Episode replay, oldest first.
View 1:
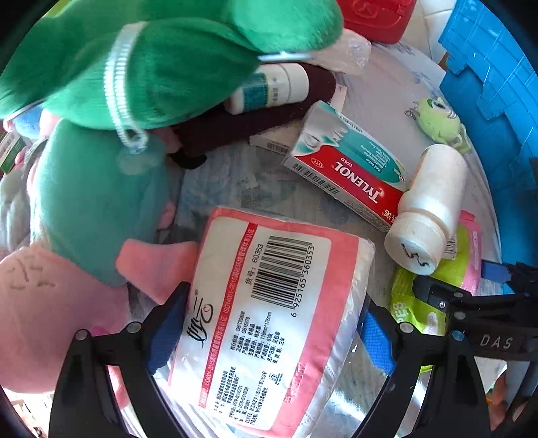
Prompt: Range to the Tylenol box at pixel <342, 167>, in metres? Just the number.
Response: 0.138

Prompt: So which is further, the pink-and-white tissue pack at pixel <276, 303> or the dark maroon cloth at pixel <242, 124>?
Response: dark maroon cloth

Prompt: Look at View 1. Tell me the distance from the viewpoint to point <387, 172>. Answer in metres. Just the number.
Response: 0.143

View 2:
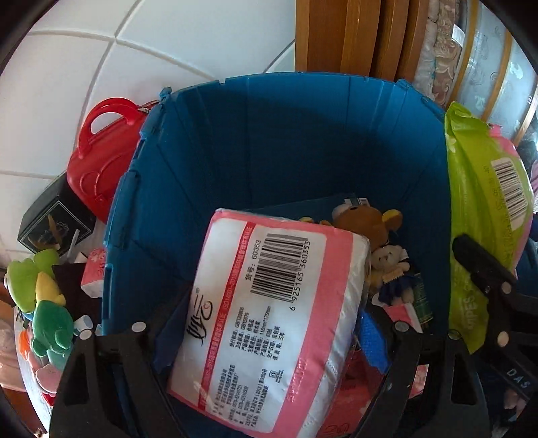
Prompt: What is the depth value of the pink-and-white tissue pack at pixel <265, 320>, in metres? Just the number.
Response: 0.086

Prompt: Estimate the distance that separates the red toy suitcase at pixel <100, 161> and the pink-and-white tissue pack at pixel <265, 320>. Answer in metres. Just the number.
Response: 0.432

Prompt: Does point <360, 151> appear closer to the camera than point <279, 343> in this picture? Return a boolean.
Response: False

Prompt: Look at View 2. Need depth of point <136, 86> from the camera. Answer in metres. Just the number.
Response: 0.316

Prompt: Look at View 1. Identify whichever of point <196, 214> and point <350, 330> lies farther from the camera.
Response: point <196, 214>

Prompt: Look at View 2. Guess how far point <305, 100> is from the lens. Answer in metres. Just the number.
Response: 0.231

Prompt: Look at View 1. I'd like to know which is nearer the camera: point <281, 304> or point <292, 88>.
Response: point <281, 304>

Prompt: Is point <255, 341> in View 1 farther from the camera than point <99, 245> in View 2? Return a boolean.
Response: False

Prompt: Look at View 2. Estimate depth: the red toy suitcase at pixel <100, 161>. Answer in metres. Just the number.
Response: 0.298

